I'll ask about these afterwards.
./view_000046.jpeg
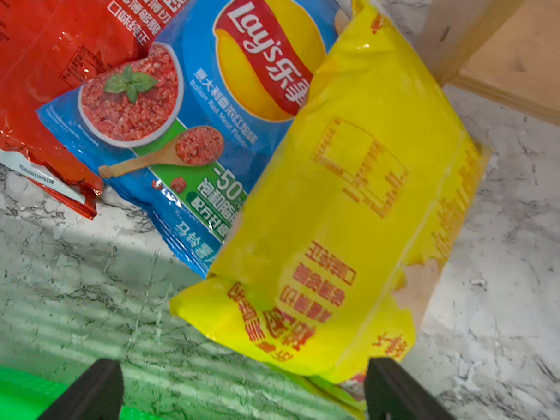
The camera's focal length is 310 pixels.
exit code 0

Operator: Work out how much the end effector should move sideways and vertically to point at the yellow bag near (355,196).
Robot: Correction is 0.056 m to the right and 0.024 m up.
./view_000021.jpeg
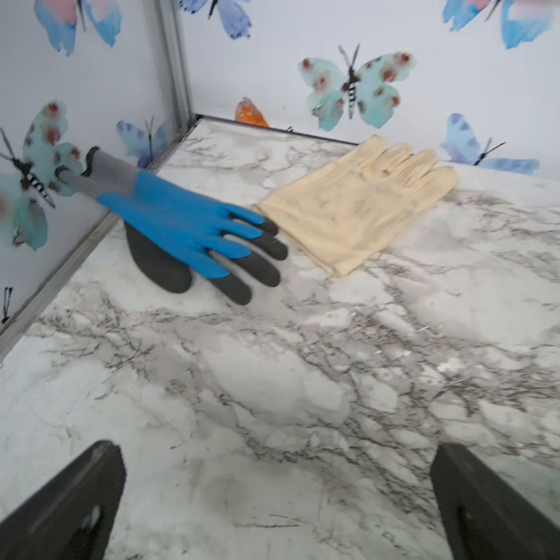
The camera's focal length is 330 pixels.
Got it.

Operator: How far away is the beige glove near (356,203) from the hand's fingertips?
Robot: Close to 0.322 m.
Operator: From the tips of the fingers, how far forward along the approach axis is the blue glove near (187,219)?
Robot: 0.251 m or so.
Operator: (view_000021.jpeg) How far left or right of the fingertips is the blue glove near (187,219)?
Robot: That's 0.087 m to the left.
